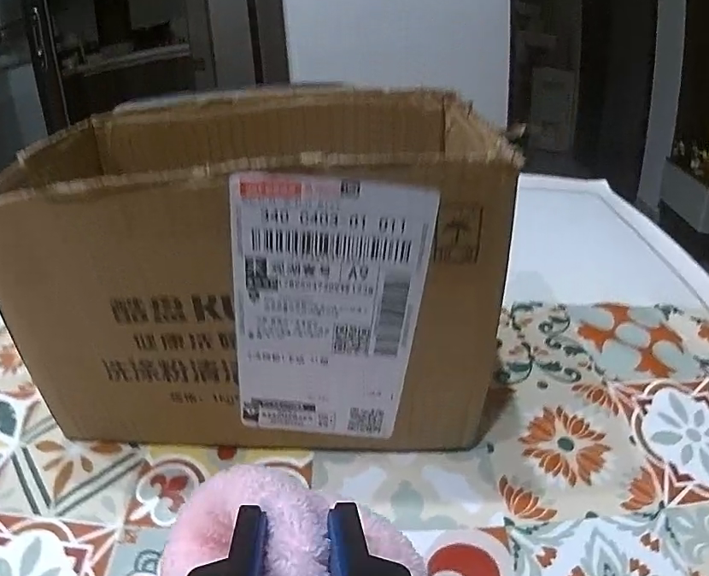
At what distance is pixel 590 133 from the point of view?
308.6 cm

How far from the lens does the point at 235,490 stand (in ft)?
0.388

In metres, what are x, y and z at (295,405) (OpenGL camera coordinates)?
(-0.027, -0.054, -0.237)

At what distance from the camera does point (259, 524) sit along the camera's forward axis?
0.101m

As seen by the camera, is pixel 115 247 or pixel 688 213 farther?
pixel 688 213

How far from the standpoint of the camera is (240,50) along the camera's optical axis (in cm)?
139.2

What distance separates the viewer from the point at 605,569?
19.2 centimetres

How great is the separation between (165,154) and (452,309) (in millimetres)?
214

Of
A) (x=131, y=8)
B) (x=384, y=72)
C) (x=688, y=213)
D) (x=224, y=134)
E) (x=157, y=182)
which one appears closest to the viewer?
(x=157, y=182)

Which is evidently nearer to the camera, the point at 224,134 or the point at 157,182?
the point at 157,182

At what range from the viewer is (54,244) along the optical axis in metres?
0.191

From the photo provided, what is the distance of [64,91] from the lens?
55.09 inches

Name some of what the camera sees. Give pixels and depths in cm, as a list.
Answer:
- open cardboard box (254, 297): 20.5 cm
- fluffy pink headband (294, 562): 10.1 cm

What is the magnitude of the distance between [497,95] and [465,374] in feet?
4.270

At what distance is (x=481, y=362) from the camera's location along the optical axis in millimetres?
223

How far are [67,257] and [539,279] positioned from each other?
13.43 inches

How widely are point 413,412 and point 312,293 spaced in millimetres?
79

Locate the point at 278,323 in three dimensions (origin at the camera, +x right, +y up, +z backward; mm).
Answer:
(-31, -14, -212)
